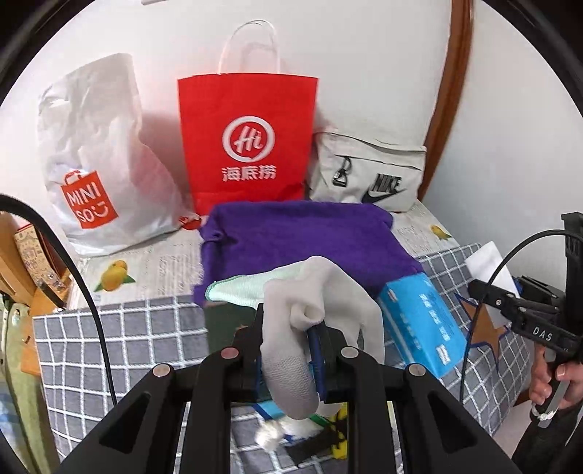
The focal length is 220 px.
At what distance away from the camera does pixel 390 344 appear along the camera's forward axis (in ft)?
0.932

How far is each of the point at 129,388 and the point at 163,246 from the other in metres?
0.253

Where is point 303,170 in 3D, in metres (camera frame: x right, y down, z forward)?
(0.031, -0.158, 0.409)

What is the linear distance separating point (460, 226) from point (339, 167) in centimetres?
50.9

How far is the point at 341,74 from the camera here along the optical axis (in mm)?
396

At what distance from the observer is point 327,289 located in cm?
12.1

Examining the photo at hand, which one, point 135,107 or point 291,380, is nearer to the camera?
point 291,380

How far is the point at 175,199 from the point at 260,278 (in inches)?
12.99

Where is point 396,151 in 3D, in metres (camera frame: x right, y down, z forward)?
(0.259, -0.243, 0.448)

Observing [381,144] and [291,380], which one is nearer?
[291,380]

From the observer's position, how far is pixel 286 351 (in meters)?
0.084

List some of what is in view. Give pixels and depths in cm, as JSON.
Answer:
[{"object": "grey glove", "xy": [291, 328], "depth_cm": 9.2}]

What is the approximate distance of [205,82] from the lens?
0.813 feet

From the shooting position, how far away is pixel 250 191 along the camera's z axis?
0.414 meters

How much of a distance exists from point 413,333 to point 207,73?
57.3 centimetres

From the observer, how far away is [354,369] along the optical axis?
0.219ft

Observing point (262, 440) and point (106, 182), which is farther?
point (106, 182)

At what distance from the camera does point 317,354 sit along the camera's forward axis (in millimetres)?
80
